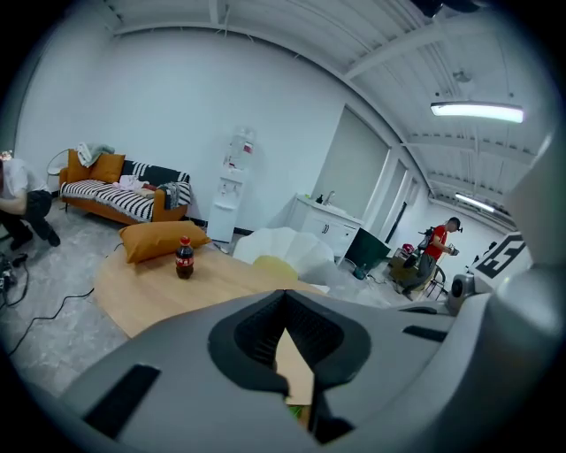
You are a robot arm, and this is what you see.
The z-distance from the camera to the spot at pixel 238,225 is 1.77 m.
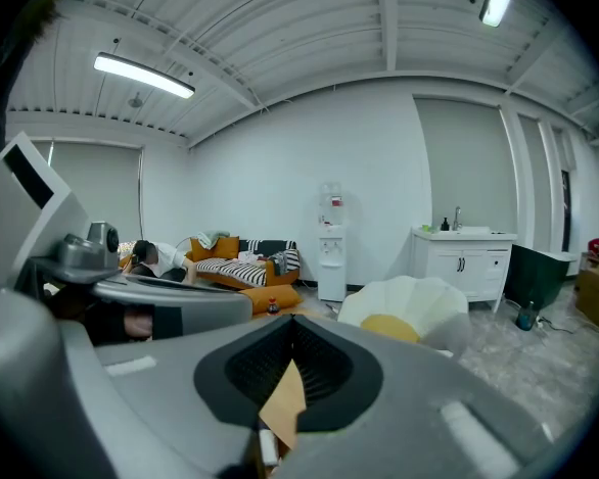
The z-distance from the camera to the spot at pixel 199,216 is 2.74 m.
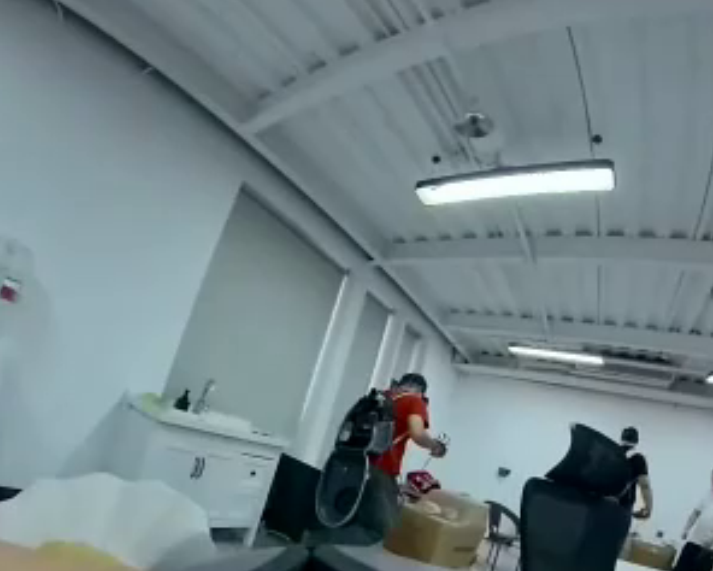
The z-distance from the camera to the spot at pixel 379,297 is 4.03 m.
